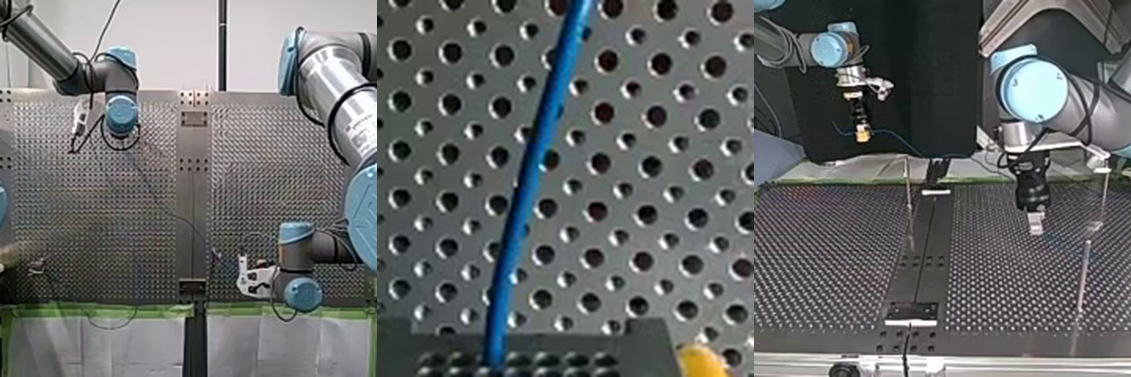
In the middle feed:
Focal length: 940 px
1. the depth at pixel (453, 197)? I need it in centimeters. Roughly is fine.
39 centimeters
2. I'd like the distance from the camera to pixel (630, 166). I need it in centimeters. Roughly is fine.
37 centimeters
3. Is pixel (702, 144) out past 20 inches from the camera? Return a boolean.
false
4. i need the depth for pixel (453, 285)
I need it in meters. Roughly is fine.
0.39 meters
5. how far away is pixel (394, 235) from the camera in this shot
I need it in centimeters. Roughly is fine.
38 centimeters
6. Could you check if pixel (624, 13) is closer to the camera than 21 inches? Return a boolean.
true
